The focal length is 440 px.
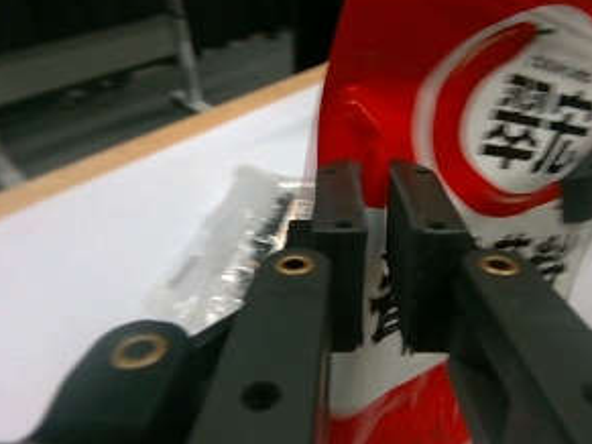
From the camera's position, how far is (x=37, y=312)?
33.4 centimetres

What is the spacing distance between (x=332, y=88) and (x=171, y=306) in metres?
0.251

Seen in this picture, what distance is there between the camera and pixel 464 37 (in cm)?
11.9

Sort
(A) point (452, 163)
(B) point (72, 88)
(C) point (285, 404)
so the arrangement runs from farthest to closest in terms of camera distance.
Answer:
(B) point (72, 88)
(A) point (452, 163)
(C) point (285, 404)

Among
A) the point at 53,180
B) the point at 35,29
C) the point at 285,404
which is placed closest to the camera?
the point at 285,404

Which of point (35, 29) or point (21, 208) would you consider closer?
point (21, 208)

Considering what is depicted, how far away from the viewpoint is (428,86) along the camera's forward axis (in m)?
0.124

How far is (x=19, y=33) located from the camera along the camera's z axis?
1766 mm

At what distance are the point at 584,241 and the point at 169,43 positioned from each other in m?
1.898

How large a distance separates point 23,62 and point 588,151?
5.858ft

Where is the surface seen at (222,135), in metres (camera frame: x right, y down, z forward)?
(-0.082, -0.099, 0.517)

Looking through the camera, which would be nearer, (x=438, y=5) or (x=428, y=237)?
(x=428, y=237)

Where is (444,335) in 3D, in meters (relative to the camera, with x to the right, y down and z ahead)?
(0.030, 0.023, 0.086)

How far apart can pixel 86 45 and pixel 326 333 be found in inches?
72.94

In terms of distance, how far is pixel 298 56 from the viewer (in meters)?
1.565

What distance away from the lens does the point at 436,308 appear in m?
0.084

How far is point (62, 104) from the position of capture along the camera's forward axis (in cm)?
206.1

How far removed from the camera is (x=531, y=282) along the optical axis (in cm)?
6.8

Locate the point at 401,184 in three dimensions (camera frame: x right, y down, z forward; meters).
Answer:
(0.025, -0.009, 0.100)

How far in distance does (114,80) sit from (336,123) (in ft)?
7.426

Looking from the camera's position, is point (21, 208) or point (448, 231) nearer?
point (448, 231)

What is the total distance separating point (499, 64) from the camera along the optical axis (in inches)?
4.99

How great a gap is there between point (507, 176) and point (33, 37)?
82.40 inches
